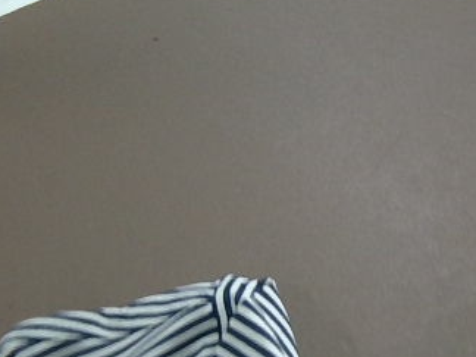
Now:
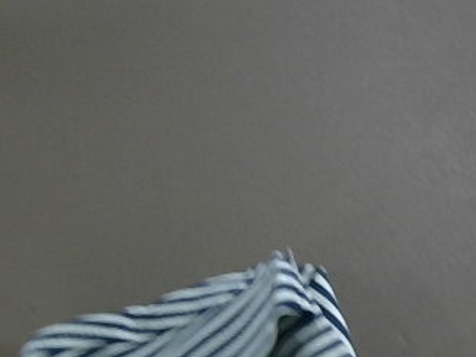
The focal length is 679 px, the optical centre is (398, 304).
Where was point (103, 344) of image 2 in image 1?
[79, 337]
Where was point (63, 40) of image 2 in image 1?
[57, 75]
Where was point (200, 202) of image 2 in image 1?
[174, 221]
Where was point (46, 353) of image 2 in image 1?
[25, 341]
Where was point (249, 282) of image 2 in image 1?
[214, 290]
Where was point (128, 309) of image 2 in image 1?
[104, 309]
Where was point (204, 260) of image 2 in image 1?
[175, 271]
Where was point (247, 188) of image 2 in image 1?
[217, 212]
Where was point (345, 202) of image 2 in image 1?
[303, 228]
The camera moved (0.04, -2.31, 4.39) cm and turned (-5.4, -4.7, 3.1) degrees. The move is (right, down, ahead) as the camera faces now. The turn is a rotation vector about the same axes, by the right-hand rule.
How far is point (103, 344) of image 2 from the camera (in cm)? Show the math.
In image 1: (79, 337)
Lens distortion: small
With the camera's turn undone = (79, 337) rotated by (5.4, 4.7, -3.1) degrees = (145, 288)
Shift in y = 288 - 344 = -56 px
Pixels from centre = 288 - 304 = -16 px
Depth = (focal length * move down - pixels from centre * move ahead) / shift = (679 * (-2.31) - (-16) * 4.39) / (-56) = (-1568.49 - (-70.24)) / (-56) = -1498.25 / (-56) = 26.8 cm
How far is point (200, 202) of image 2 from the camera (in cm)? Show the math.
In image 1: (174, 221)
Lens distortion: small
With the camera's turn undone = (174, 221) rotated by (5.4, 4.7, -3.1) degrees = (226, 169)
Shift in y = 169 - 202 = -33 px
Pixels from centre = 169 - 304 = -135 px
Depth = (focal length * move down - pixels from centre * move ahead) / shift = (679 * (-2.31) - (-135) * 4.39) / (-33) = (-1568.49 - (-592.65)) / (-33) = -975.84 / (-33) = 29.6 cm
